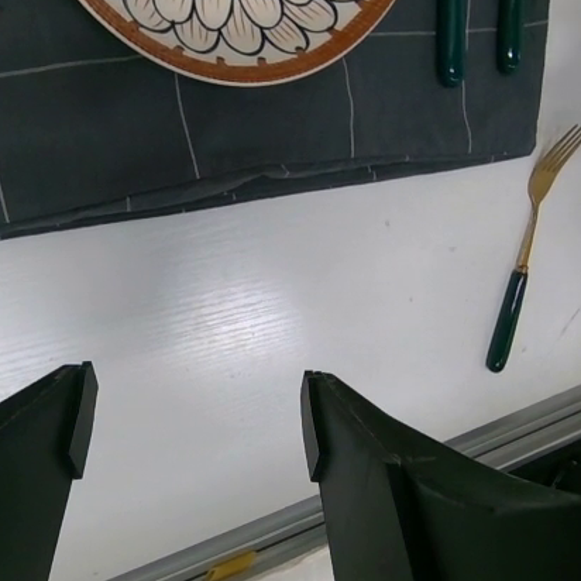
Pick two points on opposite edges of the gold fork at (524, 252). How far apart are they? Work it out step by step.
Physical size ≈ 17.3 cm
Edges: (488, 351), (569, 132)
Size in pixels = √((569 − 488)² + (351 − 132)²) = 233 px
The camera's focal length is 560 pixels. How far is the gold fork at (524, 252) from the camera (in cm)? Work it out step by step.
Depth = focal length × physical size / size in pixels = 560 × 17.3 / 233 = 41.6 cm
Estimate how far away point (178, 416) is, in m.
0.348
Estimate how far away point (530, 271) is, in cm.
43.4
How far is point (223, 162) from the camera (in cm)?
29.0
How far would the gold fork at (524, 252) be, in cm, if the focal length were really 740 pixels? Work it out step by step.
Depth = focal length × physical size / size in pixels = 740 × 17.3 / 233 = 54.9 cm
